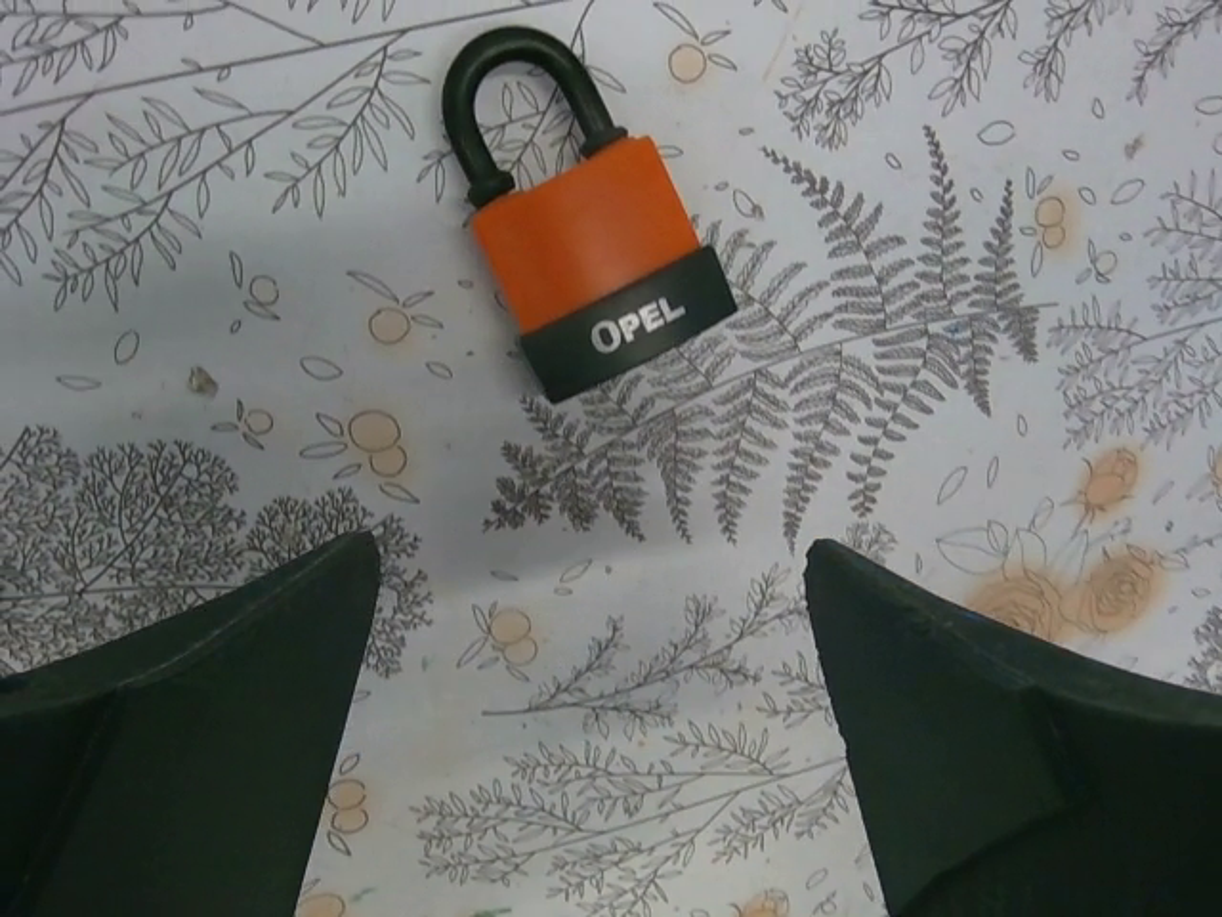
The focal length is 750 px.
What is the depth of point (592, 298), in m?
0.151
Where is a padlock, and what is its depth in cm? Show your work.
Pixel: (608, 277)
Opposite edges: (478, 241), (657, 151)
Apparent size = sqrt((657 - 478)^2 + (241 - 151)^2) = 200 px
Real size ≈ 4.1 cm
Distance = focal length * real size / apparent size = 750 * 4.1 / 200 = 15.4 cm
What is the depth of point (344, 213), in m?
0.157
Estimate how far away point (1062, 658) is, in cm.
8.7
